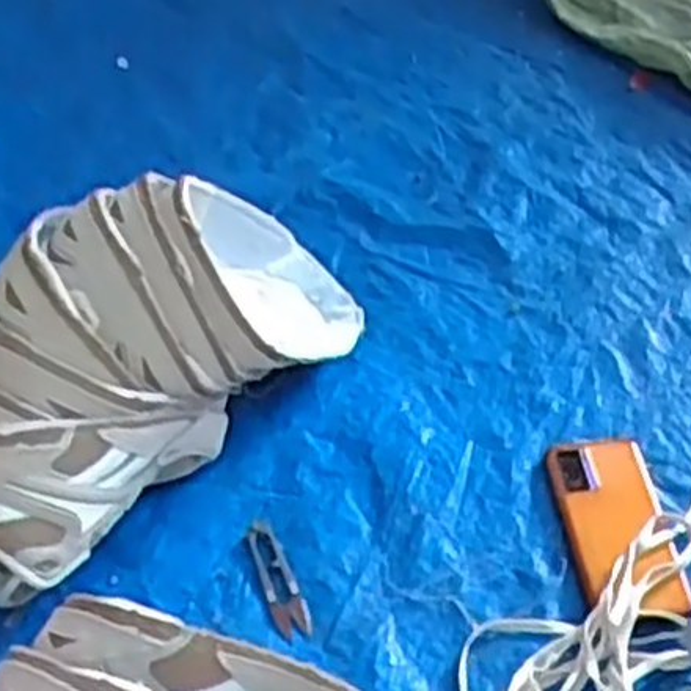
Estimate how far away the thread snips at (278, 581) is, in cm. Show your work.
Opposite edges: (256, 522), (302, 636)
Physical size ≈ 8.8 cm
Apparent size = √((302 − 256)² + (636 − 522)²) = 123 px
Focal length ≈ 1130 px
Depth = focal length × physical size ÷ apparent size = 1130 × 8.8 ÷ 123 = 80.8 cm
